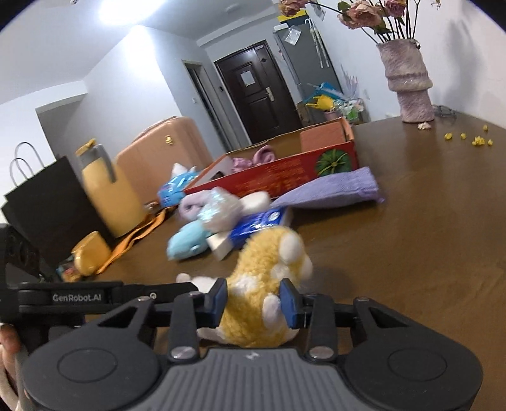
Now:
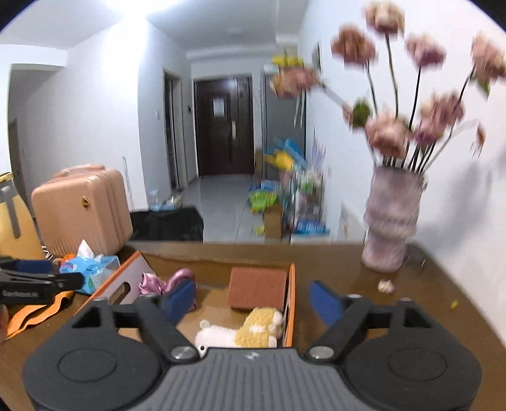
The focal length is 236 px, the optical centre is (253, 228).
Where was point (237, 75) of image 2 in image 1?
[252, 45]
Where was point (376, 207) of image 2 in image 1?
[391, 72]
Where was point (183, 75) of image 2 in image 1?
[202, 61]
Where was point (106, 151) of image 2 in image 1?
hidden
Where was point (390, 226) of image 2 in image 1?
[406, 81]
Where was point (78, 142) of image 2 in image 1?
hidden
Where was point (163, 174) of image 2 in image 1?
[219, 150]
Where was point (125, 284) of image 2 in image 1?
[218, 172]
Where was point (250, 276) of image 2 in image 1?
[315, 132]
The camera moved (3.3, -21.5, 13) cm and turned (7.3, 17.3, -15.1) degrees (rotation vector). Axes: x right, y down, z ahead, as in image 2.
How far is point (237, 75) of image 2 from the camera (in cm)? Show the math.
In image 1: (252, 45)
Lens distortion: too large to triangulate
Depth by eye ≈ 392.4 cm
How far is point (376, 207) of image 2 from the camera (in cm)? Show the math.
In image 1: (391, 72)
Lens distortion: too large to triangulate
Depth by eye ≈ 46.1 cm
